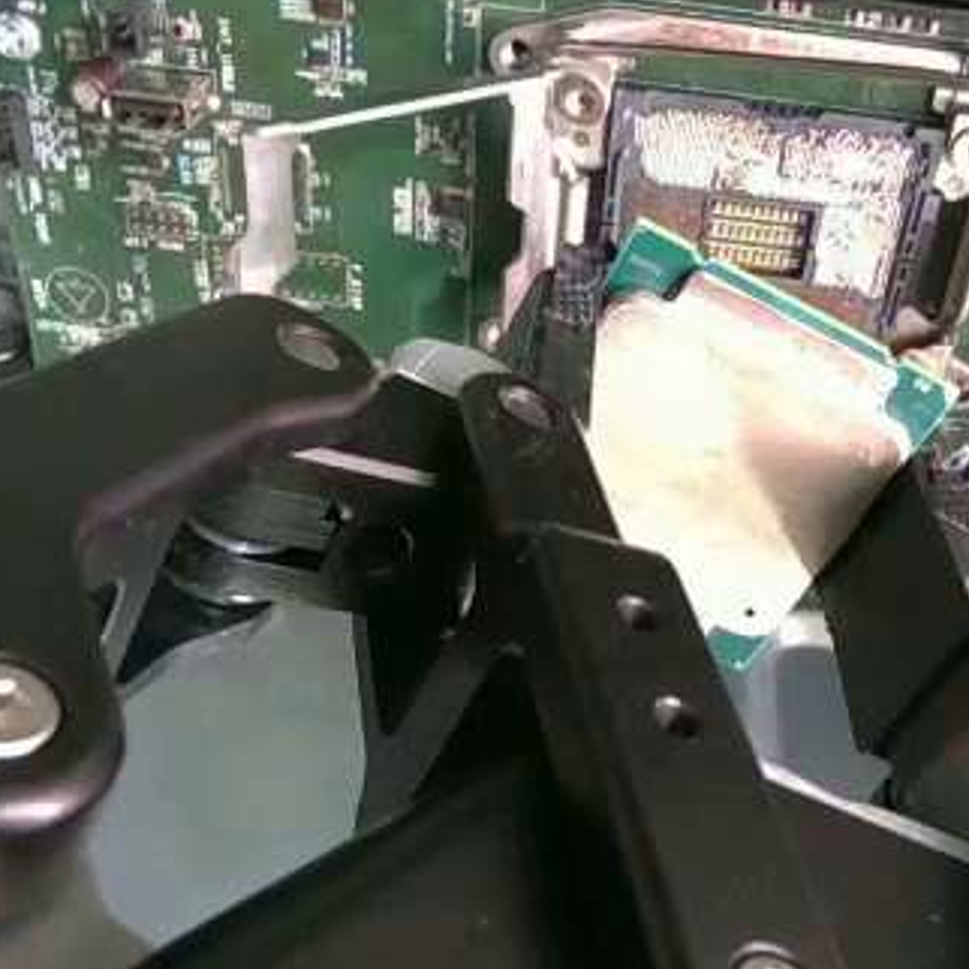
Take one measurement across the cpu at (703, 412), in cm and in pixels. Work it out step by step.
Actual span ~ 4.0 cm
Opposite edges: (597, 327), (851, 530)
Span in pixels = sqrt((851 - 597)**2 + (530 - 327)**2) = 325 px
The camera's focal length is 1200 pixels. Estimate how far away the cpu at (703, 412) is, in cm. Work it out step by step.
Depth = focal length * actual span / span in pixels = 1200 * 4.0 / 325 = 14.8 cm
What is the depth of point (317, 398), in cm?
10.3
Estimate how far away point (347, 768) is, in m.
0.23
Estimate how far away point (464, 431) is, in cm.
11.3
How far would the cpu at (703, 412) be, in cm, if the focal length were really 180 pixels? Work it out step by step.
Depth = focal length * actual span / span in pixels = 180 * 4.0 / 325 = 2.2 cm
